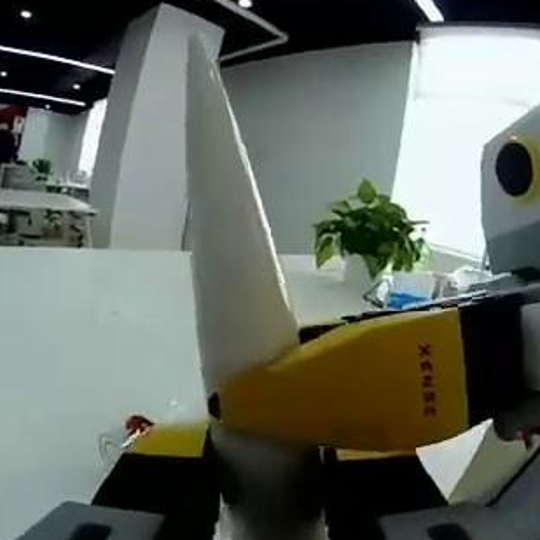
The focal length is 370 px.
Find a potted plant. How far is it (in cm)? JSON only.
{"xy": [366, 228], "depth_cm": 116.2}
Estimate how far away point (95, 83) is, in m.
4.914
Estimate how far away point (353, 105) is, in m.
2.819
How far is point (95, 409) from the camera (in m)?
0.355
